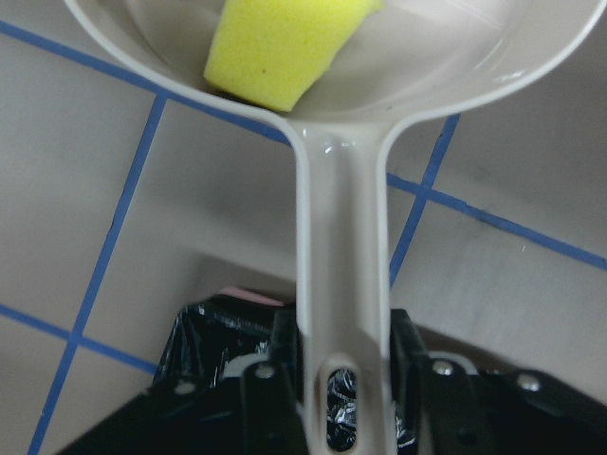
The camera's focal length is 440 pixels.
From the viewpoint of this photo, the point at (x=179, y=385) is 0.104 m away.
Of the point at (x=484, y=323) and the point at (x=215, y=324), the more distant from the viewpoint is the point at (x=484, y=323).
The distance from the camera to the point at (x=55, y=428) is 0.400 m.
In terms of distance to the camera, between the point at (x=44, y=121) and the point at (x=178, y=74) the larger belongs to the point at (x=44, y=121).
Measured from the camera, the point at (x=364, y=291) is 0.151 m away.
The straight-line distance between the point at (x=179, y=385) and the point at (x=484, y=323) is 0.340 m.
